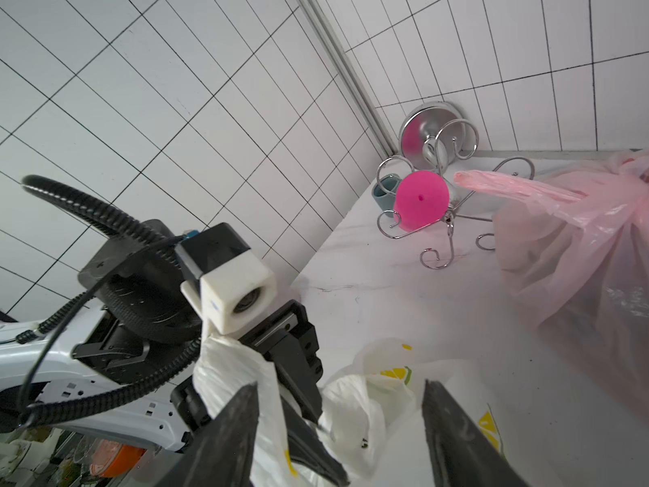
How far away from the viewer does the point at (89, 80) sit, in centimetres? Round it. Around 52 centimetres.
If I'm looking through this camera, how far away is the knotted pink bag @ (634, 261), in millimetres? Around 191 millimetres.
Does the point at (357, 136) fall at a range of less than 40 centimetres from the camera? No.
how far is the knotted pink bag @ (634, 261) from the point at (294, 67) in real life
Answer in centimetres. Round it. Around 74 centimetres.
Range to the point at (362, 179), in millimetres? Around 886 millimetres.
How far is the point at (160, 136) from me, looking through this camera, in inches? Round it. Around 24 inches.
